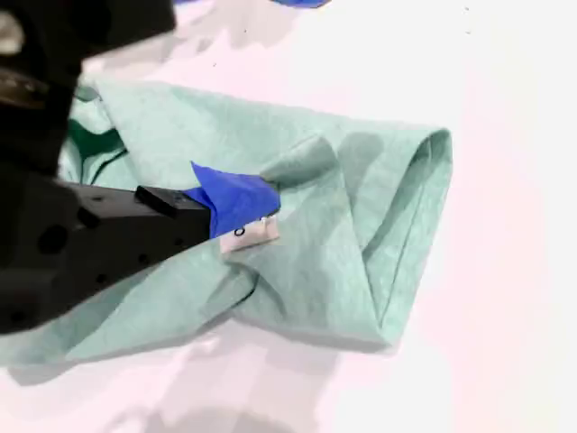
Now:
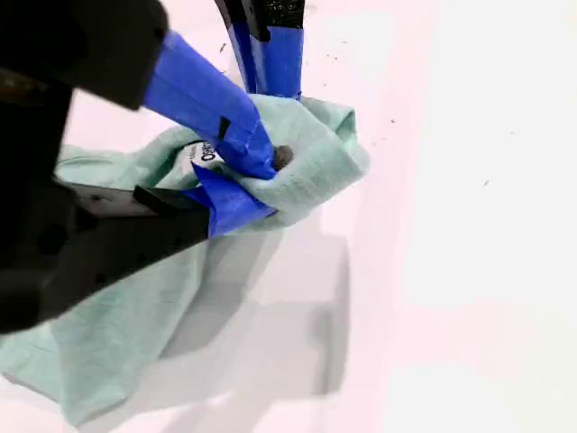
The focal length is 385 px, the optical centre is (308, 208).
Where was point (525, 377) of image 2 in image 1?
out of view
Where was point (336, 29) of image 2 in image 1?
out of view
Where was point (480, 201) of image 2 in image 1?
out of view
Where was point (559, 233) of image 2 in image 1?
out of view
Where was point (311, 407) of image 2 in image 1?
out of view
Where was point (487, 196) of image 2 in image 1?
out of view
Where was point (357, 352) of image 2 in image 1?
out of view
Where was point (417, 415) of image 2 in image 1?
out of view
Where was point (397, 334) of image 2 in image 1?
out of view
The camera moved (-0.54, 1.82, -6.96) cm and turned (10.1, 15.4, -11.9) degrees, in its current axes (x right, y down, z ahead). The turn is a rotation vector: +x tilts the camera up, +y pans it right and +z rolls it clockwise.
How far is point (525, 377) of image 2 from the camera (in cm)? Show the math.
In image 1: out of view, so can't triangulate
Estimated depth ~ 14.7 cm
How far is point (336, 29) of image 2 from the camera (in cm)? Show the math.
In image 1: out of view, so can't triangulate
Estimated depth ~ 26.7 cm
